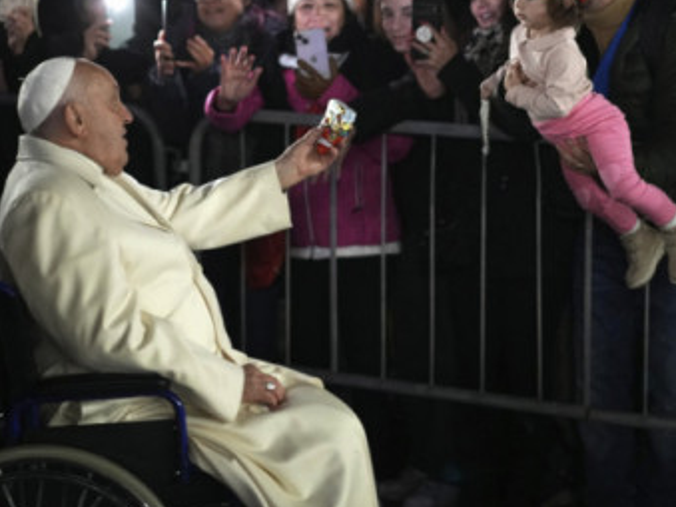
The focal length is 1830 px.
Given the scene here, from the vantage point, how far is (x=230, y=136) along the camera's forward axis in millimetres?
6531

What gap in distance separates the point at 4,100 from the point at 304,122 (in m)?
1.50

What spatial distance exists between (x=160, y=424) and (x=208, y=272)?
87.2 inches

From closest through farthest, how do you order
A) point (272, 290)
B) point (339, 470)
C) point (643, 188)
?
point (339, 470), point (643, 188), point (272, 290)

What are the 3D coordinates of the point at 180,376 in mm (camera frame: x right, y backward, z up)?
(-393, -4590, -306)

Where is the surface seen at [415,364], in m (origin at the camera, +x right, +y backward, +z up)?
(0.28, -6.56, -0.40)

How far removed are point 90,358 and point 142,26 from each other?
313 cm

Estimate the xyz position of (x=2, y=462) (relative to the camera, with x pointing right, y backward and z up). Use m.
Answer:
(-0.81, -4.43, -0.50)

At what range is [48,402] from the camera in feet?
14.8

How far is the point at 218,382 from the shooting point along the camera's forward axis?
4.65 meters

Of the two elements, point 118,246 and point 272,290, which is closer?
point 118,246

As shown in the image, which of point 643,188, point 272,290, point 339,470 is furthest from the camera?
point 272,290

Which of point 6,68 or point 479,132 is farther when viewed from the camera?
point 6,68

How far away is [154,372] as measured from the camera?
4587 mm

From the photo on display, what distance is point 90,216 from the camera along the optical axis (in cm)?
470

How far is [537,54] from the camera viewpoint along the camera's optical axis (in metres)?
5.73

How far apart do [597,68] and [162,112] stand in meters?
1.81

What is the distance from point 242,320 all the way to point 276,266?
0.76 feet

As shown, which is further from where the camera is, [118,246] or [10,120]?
[10,120]

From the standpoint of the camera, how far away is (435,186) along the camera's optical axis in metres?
6.39

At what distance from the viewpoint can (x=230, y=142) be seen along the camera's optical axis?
6.53 meters

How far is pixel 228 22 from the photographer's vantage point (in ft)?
22.9

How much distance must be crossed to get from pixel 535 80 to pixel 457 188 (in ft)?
2.15
